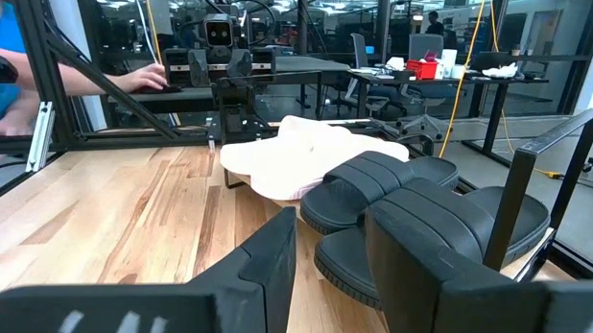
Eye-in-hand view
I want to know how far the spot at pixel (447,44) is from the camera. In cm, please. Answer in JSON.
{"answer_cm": 376.8}
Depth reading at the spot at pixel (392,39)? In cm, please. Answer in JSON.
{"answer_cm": 366.6}
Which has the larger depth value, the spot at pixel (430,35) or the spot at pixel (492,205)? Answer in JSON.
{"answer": "spot at pixel (430,35)"}
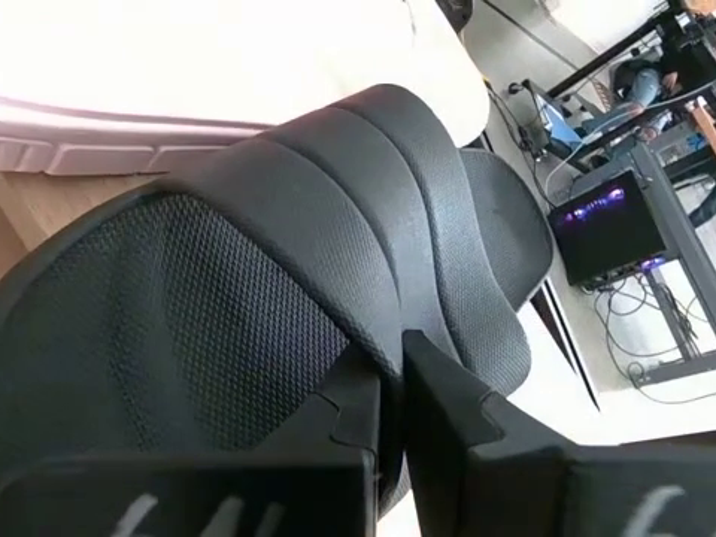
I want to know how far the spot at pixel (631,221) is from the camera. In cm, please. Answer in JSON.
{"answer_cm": 247.2}
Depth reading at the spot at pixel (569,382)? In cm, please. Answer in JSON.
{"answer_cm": 25.7}
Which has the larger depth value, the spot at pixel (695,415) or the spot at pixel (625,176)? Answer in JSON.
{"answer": "spot at pixel (695,415)"}
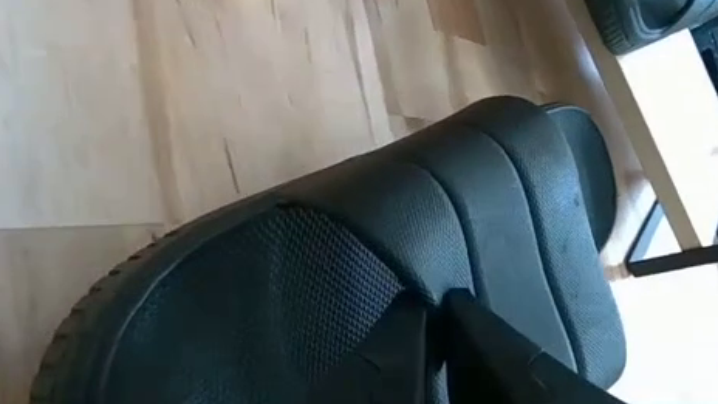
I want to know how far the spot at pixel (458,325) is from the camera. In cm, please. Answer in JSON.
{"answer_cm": 8.4}
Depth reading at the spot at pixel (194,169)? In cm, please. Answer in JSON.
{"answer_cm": 14.6}
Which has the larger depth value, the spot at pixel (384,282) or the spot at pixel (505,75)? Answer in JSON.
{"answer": "spot at pixel (505,75)"}
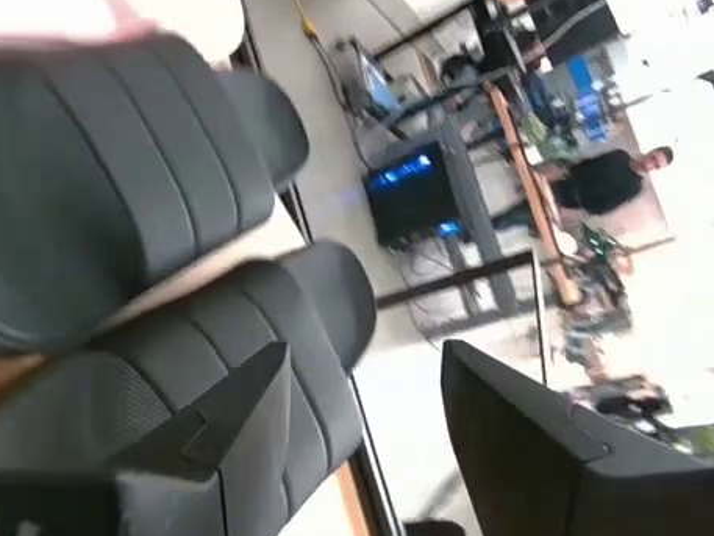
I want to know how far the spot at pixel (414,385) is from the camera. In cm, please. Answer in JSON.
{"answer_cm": 274.8}
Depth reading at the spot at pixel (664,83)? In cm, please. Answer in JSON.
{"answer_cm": 344.4}
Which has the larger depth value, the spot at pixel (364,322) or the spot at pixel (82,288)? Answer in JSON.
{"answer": "spot at pixel (364,322)"}
